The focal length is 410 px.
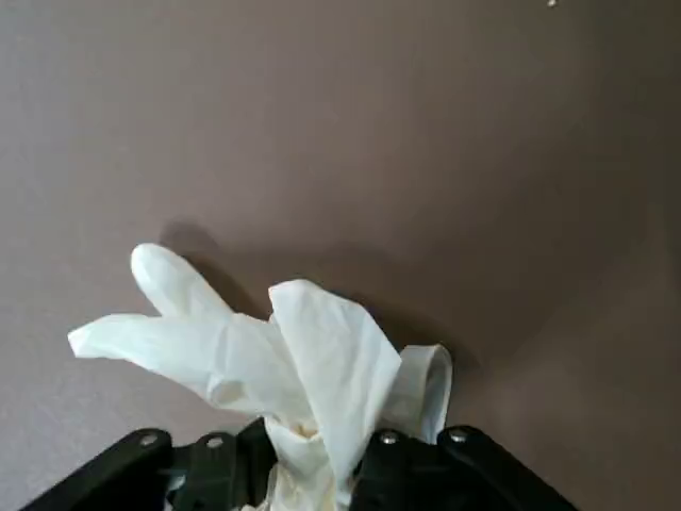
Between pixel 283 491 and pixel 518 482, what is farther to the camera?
pixel 283 491

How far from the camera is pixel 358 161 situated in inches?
5.72

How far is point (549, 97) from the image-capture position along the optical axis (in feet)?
0.474

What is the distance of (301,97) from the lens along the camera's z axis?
143mm

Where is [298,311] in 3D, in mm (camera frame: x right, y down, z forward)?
(-13, 16, 125)

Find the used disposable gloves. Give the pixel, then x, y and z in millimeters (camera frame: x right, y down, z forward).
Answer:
[267, 352], at (-23, 29, 125)

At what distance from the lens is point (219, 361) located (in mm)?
124

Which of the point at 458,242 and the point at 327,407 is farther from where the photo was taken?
the point at 458,242

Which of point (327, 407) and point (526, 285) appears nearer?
point (327, 407)

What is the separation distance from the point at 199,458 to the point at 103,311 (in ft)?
0.245

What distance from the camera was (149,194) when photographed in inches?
5.71

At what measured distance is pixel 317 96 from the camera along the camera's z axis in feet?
0.469

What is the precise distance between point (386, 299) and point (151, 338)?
7.9 centimetres

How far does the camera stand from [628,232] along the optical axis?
148mm

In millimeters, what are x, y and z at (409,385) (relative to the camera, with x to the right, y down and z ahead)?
(21, 39, 126)

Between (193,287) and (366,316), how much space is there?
0.189 ft

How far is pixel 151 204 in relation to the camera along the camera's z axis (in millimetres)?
145

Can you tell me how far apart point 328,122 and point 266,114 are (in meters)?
0.022
